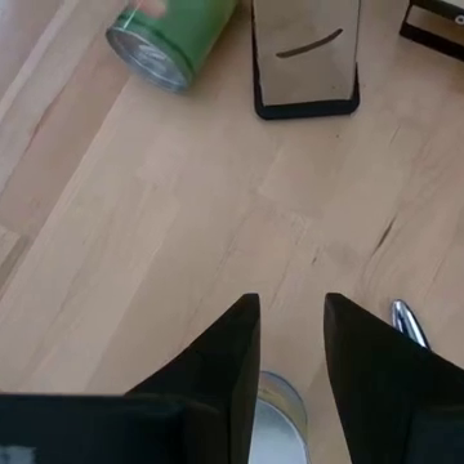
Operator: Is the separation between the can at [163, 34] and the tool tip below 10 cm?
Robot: no
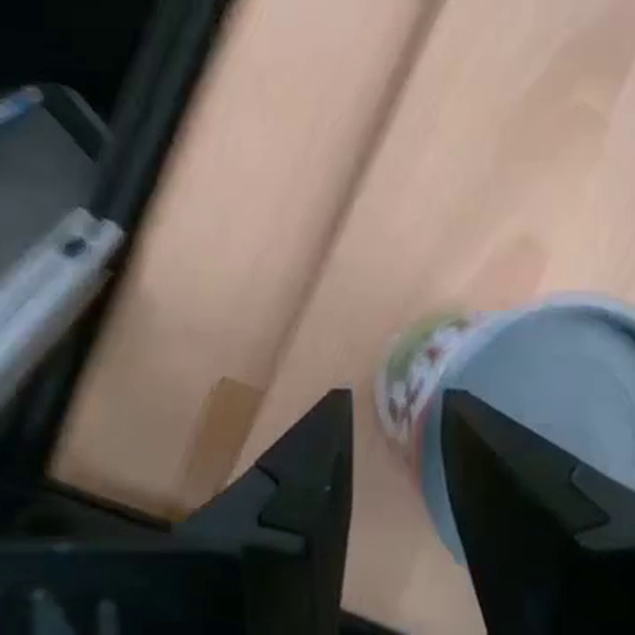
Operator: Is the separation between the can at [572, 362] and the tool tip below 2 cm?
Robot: no
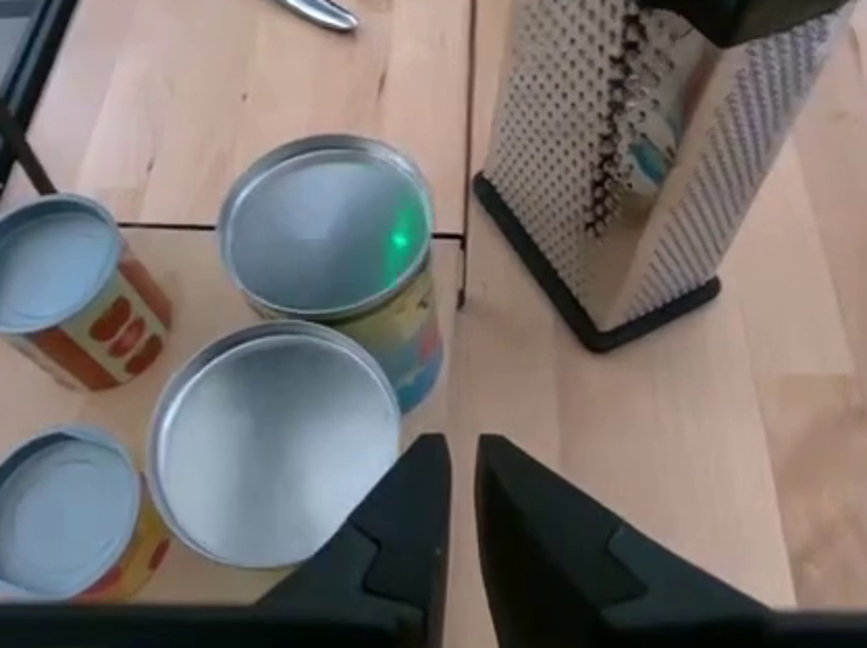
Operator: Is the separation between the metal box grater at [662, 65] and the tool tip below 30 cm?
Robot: yes
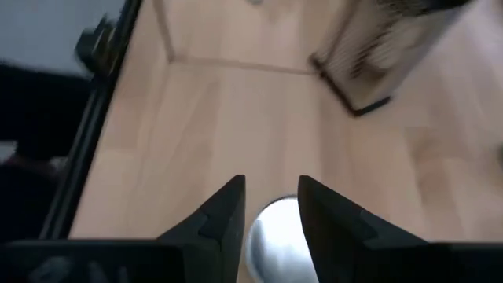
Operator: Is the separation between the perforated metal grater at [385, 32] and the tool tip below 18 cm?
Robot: no
